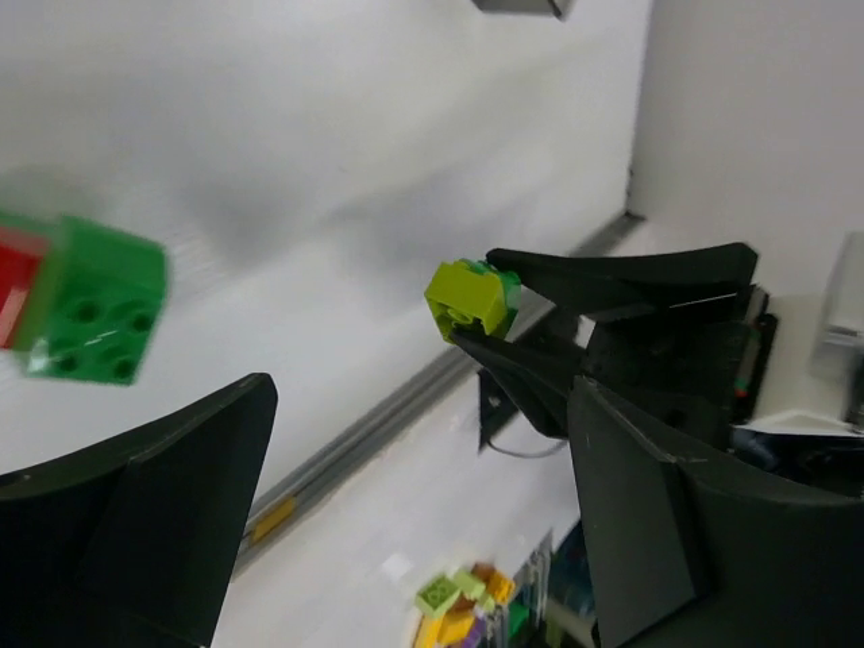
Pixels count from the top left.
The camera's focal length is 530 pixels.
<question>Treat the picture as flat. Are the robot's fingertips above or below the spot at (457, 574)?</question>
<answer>Above.</answer>
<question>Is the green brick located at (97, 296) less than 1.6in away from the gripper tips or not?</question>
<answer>No.</answer>
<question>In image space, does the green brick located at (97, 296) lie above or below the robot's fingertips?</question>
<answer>Above.</answer>
